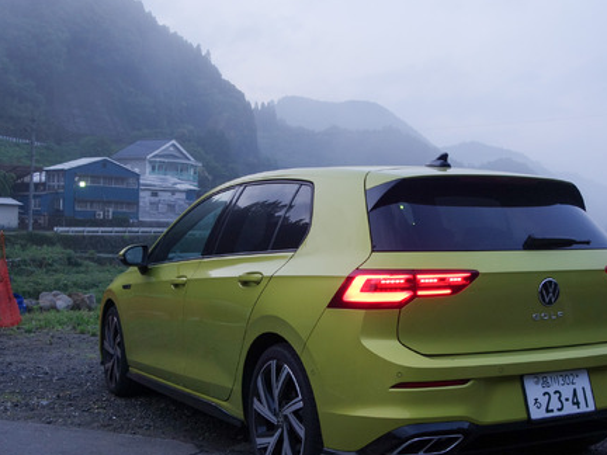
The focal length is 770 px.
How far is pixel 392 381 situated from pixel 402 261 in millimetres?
507

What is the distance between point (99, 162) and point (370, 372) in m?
63.1

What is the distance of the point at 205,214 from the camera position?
5.04 metres

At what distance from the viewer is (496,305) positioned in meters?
3.34

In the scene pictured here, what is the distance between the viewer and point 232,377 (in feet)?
13.6

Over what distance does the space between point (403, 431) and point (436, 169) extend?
1415 millimetres

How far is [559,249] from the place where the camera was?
3639 millimetres

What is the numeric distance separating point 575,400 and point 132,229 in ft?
180

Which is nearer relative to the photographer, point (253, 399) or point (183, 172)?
point (253, 399)

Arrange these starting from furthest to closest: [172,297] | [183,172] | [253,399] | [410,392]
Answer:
1. [183,172]
2. [172,297]
3. [253,399]
4. [410,392]

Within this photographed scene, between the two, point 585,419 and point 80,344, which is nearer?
point 585,419

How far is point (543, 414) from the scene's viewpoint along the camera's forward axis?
330 cm

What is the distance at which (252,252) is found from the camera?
425 centimetres

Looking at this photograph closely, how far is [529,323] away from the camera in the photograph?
3.40 m

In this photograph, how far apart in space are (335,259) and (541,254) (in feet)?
3.13

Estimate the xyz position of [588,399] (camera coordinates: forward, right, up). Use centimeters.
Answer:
(346, 128, -77)

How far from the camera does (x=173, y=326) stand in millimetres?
4919

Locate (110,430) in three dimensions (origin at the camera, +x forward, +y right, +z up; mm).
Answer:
(5211, -1316, -1383)

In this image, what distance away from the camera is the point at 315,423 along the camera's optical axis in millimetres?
3405

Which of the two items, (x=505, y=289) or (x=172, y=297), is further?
(x=172, y=297)

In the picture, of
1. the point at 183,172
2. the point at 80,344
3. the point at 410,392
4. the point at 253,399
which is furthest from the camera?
the point at 183,172

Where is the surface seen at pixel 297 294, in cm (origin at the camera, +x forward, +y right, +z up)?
(359, -3, -31)

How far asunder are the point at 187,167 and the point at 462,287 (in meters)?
77.2
